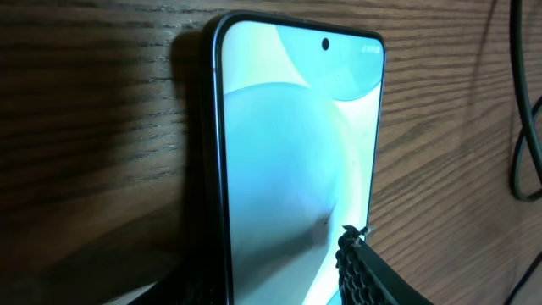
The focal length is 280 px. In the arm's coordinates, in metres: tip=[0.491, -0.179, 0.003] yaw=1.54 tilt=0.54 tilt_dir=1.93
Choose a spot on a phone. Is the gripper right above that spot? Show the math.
Phone: at (294, 69)
Going straight down, the gripper lands at: (269, 250)
Offset right in the image ≈ 0.007 m
Offset up in the image ≈ 0.061 m
Image right, in the arm's axes = (cos(yaw), sin(yaw)) = (cos(1.54), sin(1.54)) = (0.031, 1.000)
Image up, in the arm's axes = (-sin(yaw), cos(yaw)) = (-1.000, 0.031)
Move = offset right * image right + offset up * image up = 0.007 * (0.031, 1.000) + 0.061 * (-1.000, 0.031) = (-0.061, 0.009) m
Target = tip + move = (0.491, -0.179) + (-0.061, 0.009) = (0.430, -0.170) m
Distance to move = sqrt((-0.061)^2 + 0.009^2) = 0.062 m
Lined up (within 0.02 m)? 0.062 >= 0.02, so no
